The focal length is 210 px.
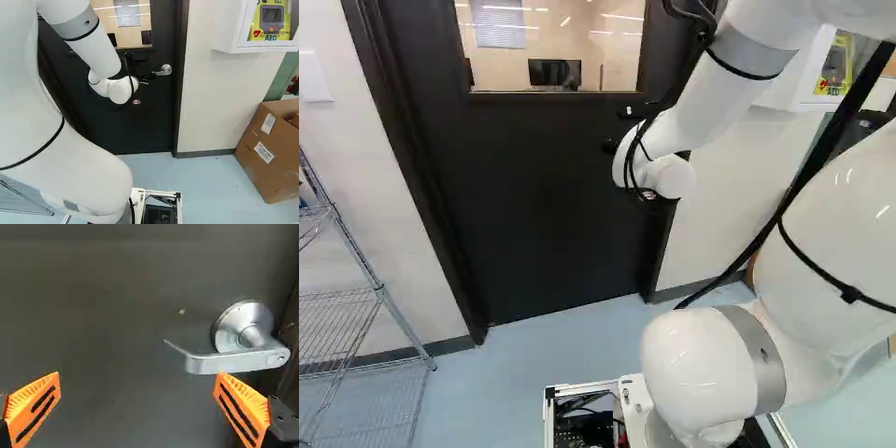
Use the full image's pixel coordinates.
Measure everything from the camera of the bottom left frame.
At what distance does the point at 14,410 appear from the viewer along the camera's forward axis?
12.3cm

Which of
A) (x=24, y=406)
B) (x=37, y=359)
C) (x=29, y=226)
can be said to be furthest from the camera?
(x=37, y=359)

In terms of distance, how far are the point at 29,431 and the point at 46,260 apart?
161mm

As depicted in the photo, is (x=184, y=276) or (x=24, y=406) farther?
(x=184, y=276)

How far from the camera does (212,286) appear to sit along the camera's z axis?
0.263 m

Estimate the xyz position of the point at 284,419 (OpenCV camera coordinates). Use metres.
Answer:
(0.077, 0.048, 0.127)

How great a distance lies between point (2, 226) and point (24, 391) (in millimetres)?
159

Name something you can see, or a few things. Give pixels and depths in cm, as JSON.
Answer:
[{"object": "silver metal lever handle", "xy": [234, 364], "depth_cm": 23.8}]

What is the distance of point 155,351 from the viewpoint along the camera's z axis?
289 millimetres

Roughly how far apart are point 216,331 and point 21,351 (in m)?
0.254

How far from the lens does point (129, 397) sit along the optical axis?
31.9 cm

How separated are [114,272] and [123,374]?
145 millimetres

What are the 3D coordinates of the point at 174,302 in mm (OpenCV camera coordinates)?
(31, -41, 262)

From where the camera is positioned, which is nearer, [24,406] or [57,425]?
[24,406]

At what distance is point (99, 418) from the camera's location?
0.324m

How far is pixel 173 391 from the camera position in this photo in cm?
33.3

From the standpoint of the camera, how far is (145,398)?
327 mm

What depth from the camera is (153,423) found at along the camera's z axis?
0.357 meters
